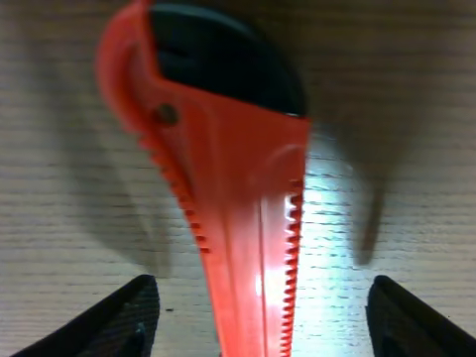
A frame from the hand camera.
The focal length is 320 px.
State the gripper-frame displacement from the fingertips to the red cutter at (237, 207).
Move 0.4 centimeters left, 3.6 centimeters up and 1.2 centimeters back.
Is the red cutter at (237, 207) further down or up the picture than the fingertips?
The red cutter at (237, 207) is further up in the picture.
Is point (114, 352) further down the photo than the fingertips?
Yes.
